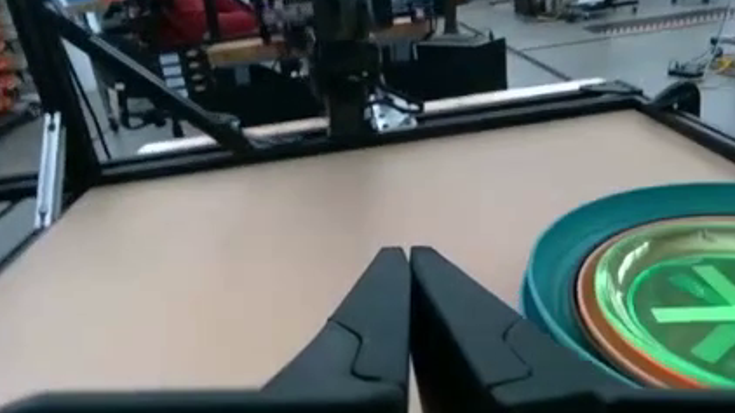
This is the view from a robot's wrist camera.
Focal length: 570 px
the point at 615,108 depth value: 28.6 in
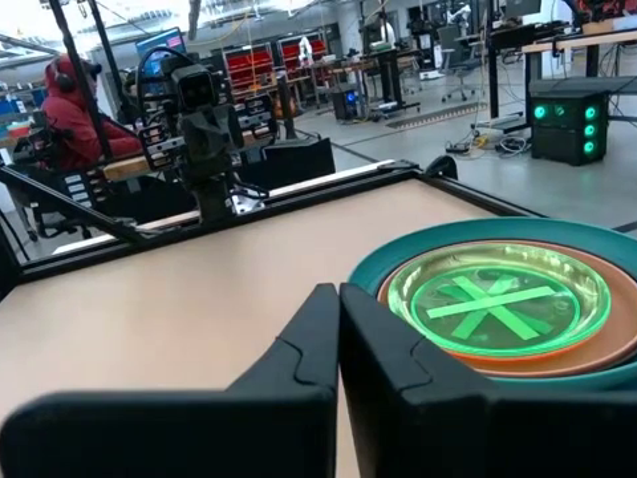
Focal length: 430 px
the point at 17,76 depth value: 157.0 in
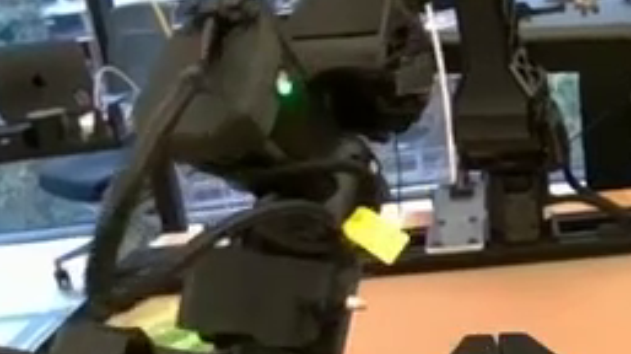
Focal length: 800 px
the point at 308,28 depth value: 14.8 in
